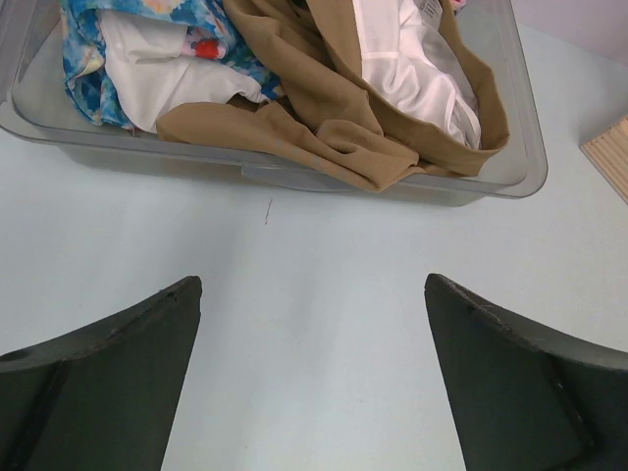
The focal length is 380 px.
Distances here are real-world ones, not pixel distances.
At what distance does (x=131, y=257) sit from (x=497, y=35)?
0.41 m

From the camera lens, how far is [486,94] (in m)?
0.34

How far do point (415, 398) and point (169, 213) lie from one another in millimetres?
261

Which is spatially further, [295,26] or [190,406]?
[295,26]

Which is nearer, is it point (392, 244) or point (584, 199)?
point (392, 244)

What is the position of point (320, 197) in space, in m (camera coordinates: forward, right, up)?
(0.362, 0.003, 0.038)

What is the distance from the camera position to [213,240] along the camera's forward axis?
0.33 m

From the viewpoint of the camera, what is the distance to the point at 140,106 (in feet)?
1.02

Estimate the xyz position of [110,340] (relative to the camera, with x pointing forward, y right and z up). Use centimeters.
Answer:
(8.6, -4.7, -2.3)

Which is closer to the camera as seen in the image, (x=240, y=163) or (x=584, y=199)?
(x=240, y=163)

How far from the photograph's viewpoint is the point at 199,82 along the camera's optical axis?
0.32 meters

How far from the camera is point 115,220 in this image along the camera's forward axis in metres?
0.31

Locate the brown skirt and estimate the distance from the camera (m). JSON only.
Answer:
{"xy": [324, 108], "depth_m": 0.296}

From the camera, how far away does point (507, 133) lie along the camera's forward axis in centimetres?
30.9

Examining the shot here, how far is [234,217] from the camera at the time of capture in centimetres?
33.6

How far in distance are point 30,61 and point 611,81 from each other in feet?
2.22

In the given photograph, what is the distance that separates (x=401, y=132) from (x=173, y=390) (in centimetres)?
25.7

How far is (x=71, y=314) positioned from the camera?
282 mm
